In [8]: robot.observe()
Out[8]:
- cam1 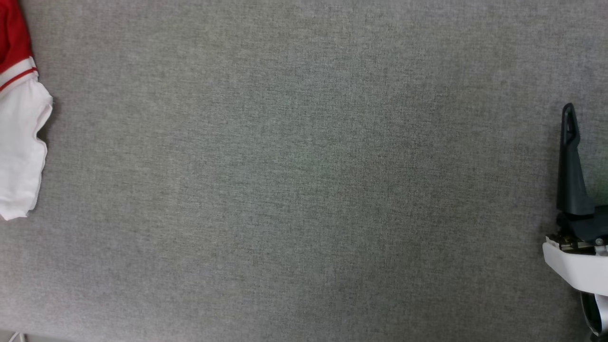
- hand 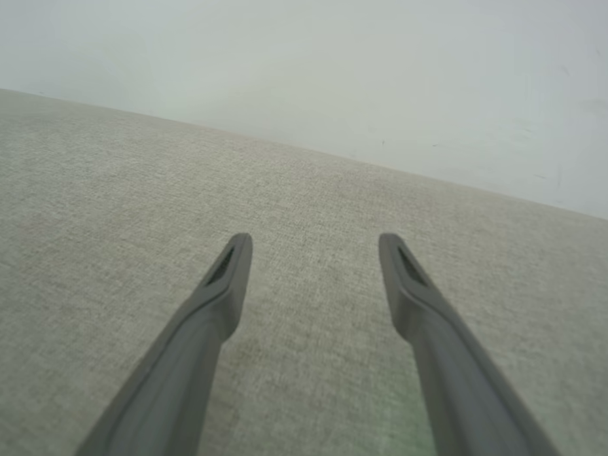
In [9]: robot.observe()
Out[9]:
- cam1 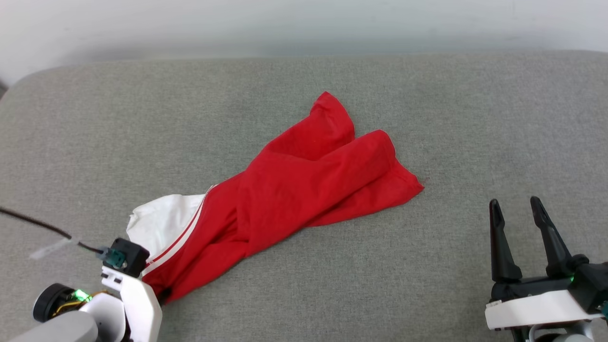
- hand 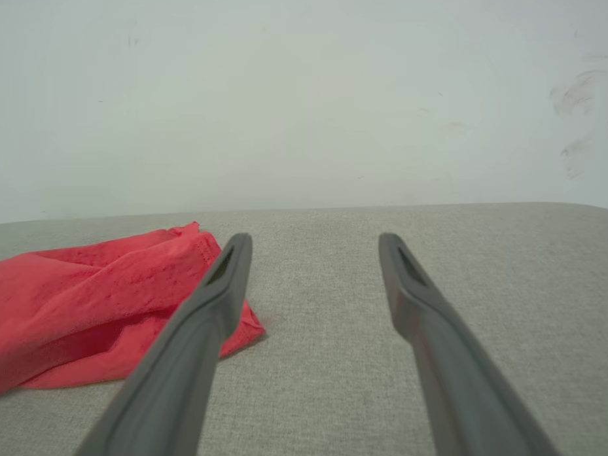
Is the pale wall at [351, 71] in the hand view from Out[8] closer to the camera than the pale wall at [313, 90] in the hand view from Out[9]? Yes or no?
Yes.
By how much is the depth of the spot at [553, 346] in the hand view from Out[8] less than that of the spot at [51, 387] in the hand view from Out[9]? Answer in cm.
10.1
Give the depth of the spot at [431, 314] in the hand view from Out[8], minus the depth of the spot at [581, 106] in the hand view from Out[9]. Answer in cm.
-41.8
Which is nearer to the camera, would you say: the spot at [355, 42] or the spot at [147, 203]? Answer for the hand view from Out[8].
spot at [147, 203]
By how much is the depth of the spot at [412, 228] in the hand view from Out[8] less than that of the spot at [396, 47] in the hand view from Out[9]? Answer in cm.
30.9
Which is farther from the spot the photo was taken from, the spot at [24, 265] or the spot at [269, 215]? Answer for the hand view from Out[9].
spot at [269, 215]
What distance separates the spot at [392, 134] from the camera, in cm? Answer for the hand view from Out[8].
44.4
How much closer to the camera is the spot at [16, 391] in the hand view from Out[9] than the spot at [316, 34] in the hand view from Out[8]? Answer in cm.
18.7
